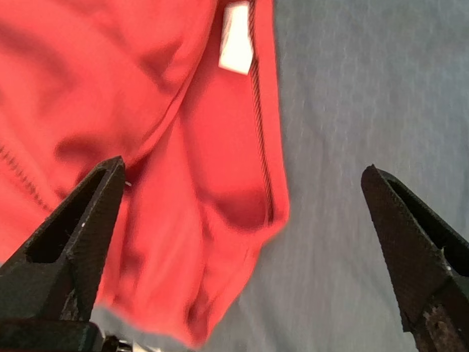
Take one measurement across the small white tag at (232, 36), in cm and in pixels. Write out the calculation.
Physical span ≈ 1.3 cm
Edges: (222, 35), (250, 38)
Span in the image = sqrt((250 - 222)^2 + (38 - 35)^2) = 28 px
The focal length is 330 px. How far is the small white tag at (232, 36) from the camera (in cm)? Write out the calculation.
Depth = focal length * physical span / span in the image = 330 * 1.3 / 28 = 15.3 cm
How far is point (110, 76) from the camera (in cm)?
16.1
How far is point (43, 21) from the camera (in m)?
0.161
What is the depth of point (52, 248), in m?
0.082
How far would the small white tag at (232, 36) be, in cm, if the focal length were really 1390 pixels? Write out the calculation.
Depth = focal length * physical span / span in the image = 1390 * 1.3 / 28 = 64.5 cm
